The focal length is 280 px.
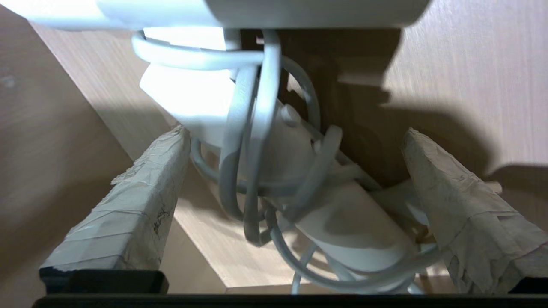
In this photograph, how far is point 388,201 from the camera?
0.403 feet

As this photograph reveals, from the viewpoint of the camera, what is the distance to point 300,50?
117mm

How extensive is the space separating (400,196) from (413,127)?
0.103ft

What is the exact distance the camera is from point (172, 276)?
0.179m

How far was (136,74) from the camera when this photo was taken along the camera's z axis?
0.464 feet

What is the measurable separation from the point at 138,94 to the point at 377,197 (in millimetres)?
132

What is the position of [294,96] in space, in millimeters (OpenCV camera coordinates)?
(9, -27, 127)

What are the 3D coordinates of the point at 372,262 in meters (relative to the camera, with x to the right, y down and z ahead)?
(0.041, 0.045, 0.114)

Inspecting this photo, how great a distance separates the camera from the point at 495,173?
12.6 cm

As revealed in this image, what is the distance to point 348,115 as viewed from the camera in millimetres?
127

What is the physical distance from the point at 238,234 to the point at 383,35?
0.472ft

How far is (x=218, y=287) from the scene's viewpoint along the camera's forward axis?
213mm

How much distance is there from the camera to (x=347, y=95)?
12.2cm

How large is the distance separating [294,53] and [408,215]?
88mm

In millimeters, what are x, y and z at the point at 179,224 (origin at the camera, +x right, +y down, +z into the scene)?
(-66, 49, 193)

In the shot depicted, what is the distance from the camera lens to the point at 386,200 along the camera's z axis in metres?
0.123
